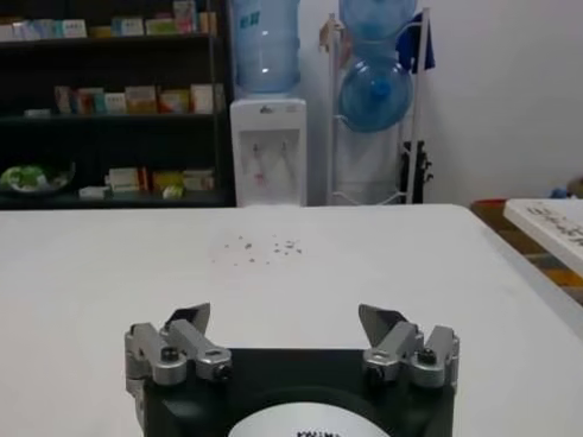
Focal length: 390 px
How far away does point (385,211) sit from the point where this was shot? Roughly 61.8cm.
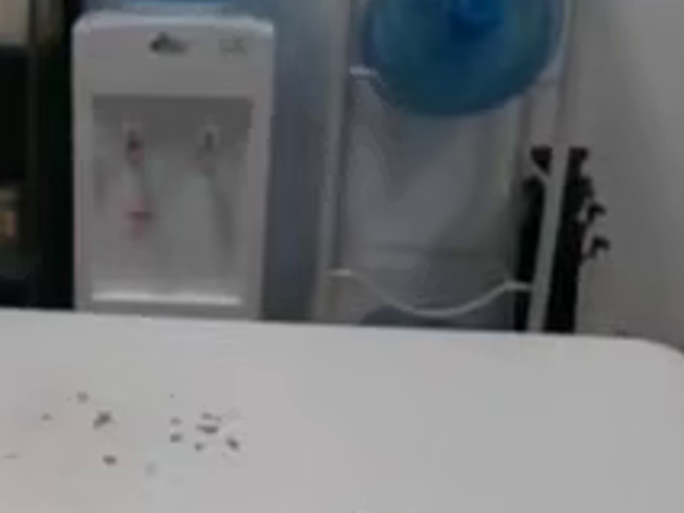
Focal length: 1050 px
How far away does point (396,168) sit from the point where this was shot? Roughly 199.3cm.
